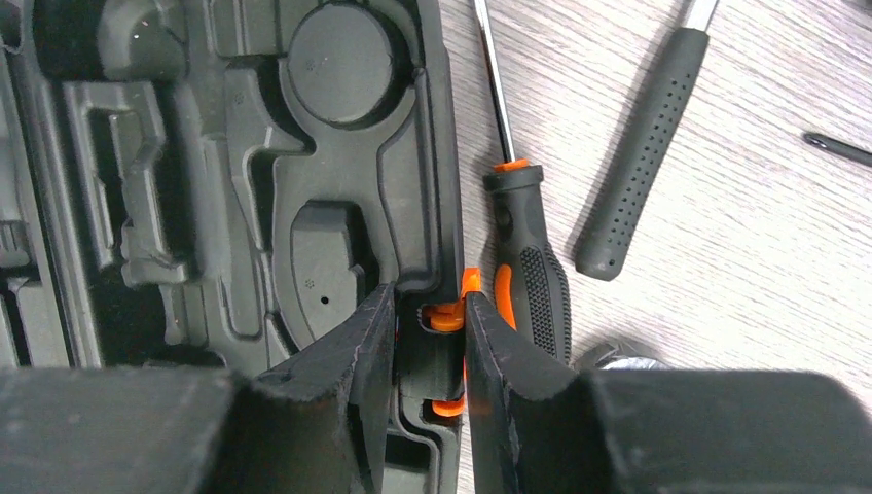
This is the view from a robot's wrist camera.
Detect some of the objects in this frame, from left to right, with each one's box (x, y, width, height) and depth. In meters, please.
- black plastic tool case: [0, 0, 463, 492], 0.167 m
- black orange screwdriver: [475, 0, 97, 363], 0.182 m

